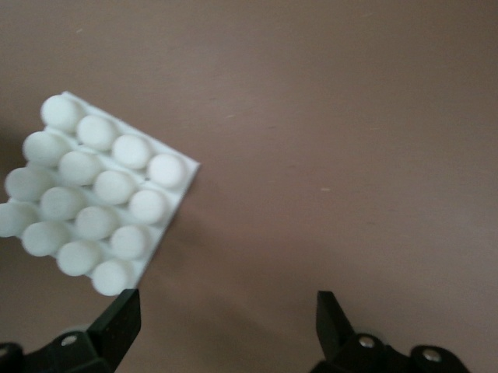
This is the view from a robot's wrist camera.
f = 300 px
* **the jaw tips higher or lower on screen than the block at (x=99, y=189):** Lower.
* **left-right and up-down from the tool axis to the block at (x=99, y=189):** 10.8 cm left, 4.9 cm up.
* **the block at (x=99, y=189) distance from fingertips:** 14.3 cm.
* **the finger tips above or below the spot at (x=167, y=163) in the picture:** Below.
